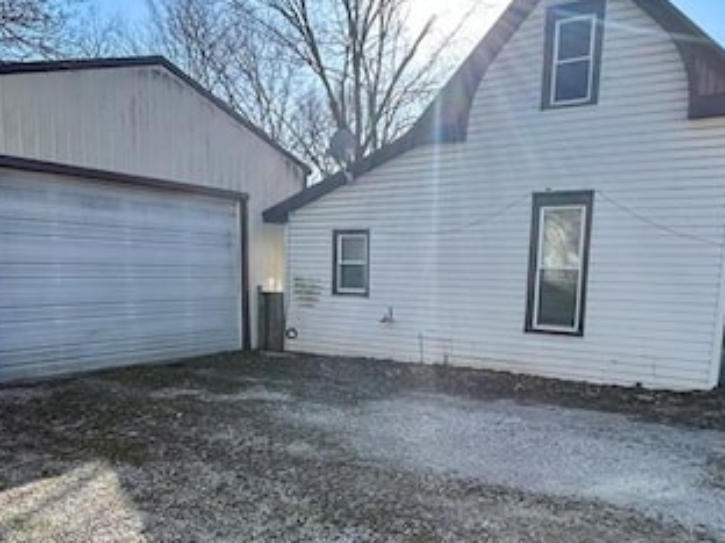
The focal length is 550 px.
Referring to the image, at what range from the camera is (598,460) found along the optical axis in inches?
194

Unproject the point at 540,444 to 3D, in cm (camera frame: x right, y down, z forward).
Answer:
(176, 169, 539)

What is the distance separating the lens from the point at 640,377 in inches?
298

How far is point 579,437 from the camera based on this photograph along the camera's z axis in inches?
221

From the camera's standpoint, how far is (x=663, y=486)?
14.3 ft

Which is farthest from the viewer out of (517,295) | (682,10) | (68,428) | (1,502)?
(517,295)

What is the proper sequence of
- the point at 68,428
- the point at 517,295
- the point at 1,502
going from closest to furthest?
the point at 1,502 → the point at 68,428 → the point at 517,295

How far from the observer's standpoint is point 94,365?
343 inches

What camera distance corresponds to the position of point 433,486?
4.34m

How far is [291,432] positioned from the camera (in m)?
5.71

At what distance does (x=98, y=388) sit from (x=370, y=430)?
4014 millimetres

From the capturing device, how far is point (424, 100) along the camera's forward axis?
18.5m

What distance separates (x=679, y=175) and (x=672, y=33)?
73.1 inches

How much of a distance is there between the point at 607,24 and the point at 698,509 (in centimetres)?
639

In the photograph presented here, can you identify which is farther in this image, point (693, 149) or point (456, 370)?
point (456, 370)

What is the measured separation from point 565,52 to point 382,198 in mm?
3649

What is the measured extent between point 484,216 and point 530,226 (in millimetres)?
757

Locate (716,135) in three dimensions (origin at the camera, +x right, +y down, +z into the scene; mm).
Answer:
(4564, -1749, 6914)

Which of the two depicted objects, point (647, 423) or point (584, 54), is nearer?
point (647, 423)

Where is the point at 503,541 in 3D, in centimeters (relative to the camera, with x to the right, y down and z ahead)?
(89, 169, 346)

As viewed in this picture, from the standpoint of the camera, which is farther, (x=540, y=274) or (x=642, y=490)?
(x=540, y=274)

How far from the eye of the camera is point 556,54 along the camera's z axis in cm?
801

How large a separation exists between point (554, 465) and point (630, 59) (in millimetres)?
5650
